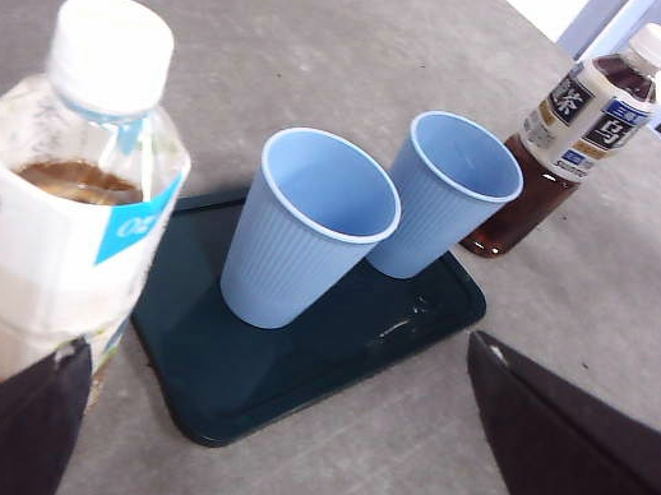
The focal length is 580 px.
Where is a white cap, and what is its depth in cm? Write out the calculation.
Pixel: (111, 45)
Edge pixels: (53, 41), (167, 67)
Size in the image = √((167 - 53)² + (67 - 41)²) = 117 px
Real size ≈ 2.9 cm
Depth = focal length × real size / size in the image = 580 × 2.9 / 117 = 14.4 cm
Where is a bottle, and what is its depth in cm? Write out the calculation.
Pixel: (601, 102)
Edge pixels: (536, 108), (594, 166)
Size in the image = √((594 - 536)² + (166 - 108)²) = 82 px
Real size ≈ 5.6 cm
Depth = focal length × real size / size in the image = 580 × 5.6 / 82 = 39.6 cm
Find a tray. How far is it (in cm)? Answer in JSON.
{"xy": [234, 376], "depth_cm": 33.7}
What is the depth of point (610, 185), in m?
0.693
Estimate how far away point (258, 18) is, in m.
0.636
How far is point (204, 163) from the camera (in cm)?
45.2
